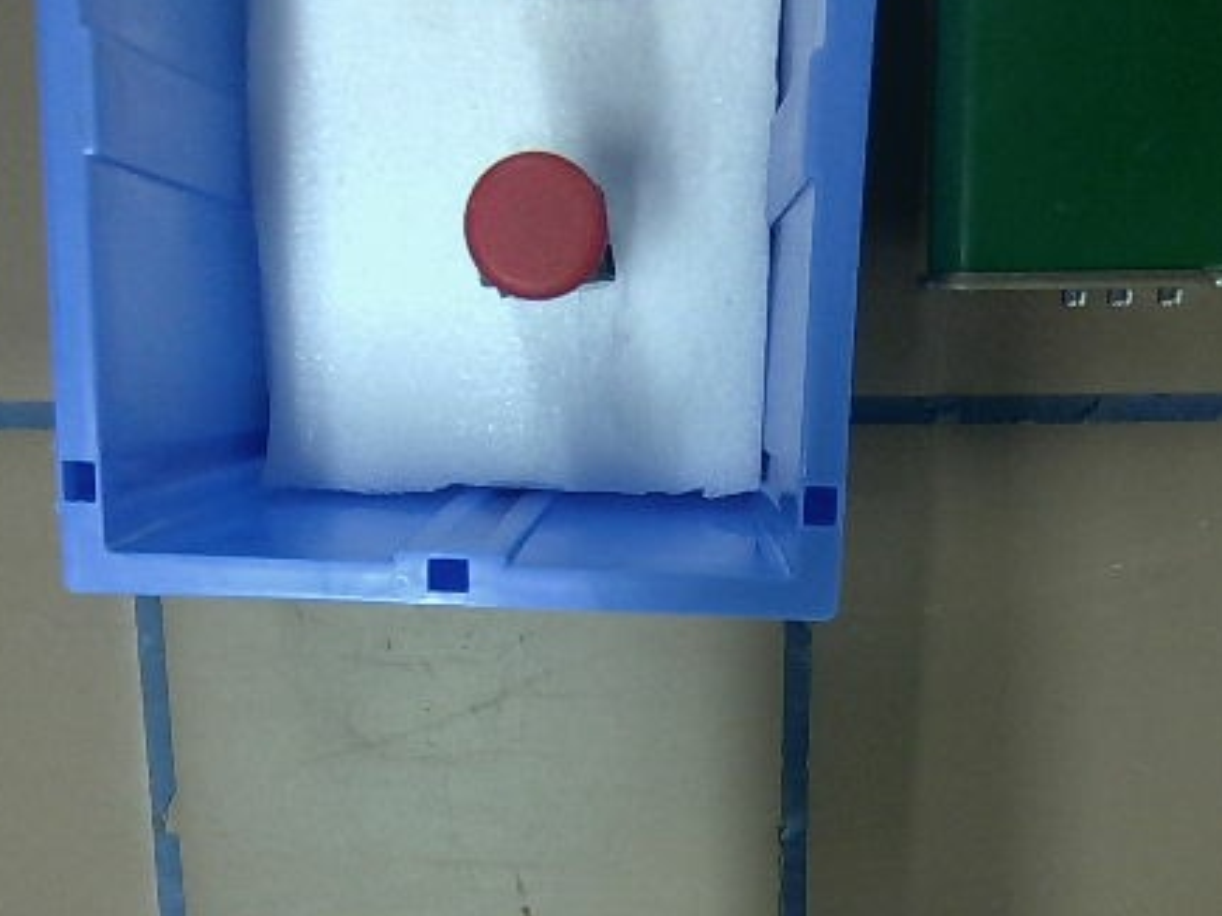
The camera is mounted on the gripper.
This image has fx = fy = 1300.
To grasp the red cap, the gripper must open about 37 mm.
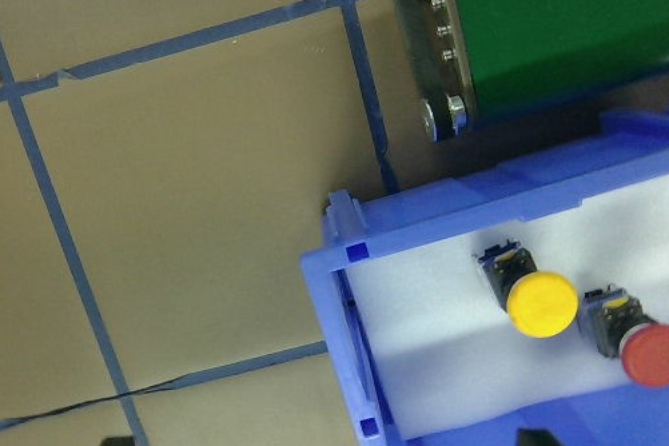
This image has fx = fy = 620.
To grasp the yellow button, the gripper must open about 38 mm.
